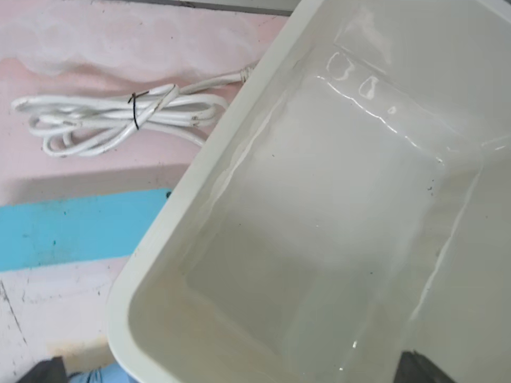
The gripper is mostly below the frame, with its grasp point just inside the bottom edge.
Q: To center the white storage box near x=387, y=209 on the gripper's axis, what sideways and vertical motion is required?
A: right by 0.155 meters, down by 0.095 meters
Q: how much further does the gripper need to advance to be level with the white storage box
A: 0.235 meters
